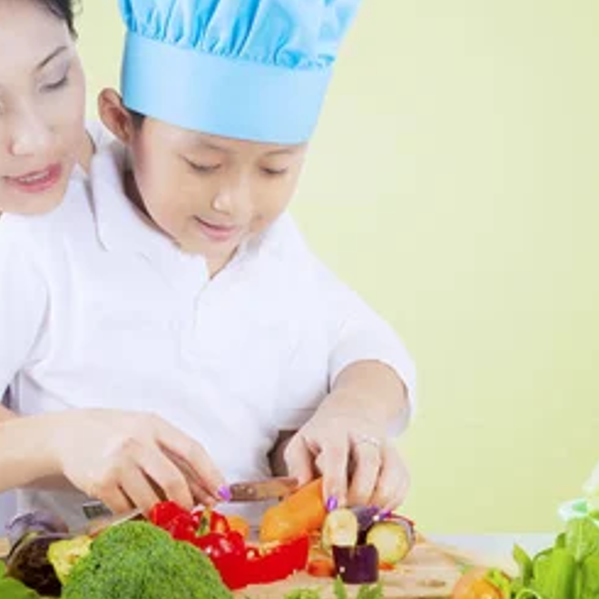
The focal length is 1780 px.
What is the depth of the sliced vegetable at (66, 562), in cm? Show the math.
Edges: (92, 538), (57, 580)
Real size ≈ 5.5 cm
Size in pixels = √((92 - 57)² + (580 - 538)²) = 55 px
Depth = focal length · real size / size in pixels = 1780 · 5.5 / 55 = 178.0 cm
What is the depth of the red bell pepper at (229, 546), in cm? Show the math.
Edges: (146, 518), (308, 563)
Real size ≈ 18.4 cm
Size in pixels = √((308 - 146)² + (563 - 518)²) = 168 px
Depth = focal length · real size / size in pixels = 1780 · 18.4 / 168 = 195.0 cm
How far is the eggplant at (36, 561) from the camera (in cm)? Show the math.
Edges: (40, 532), (40, 596)
Real size ≈ 6.7 cm
Size in pixels = 596 - 532 = 64 px
Depth = focal length · real size / size in pixels = 1780 · 6.7 / 64 = 186.3 cm
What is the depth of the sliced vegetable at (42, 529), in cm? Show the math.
Edges: (6, 536), (67, 522)
Real size ≈ 7.9 cm
Size in pixels = √((67 - 6)² + (536 - 522)²) = 63 px
Depth = focal length · real size / size in pixels = 1780 · 7.9 / 63 = 223.2 cm
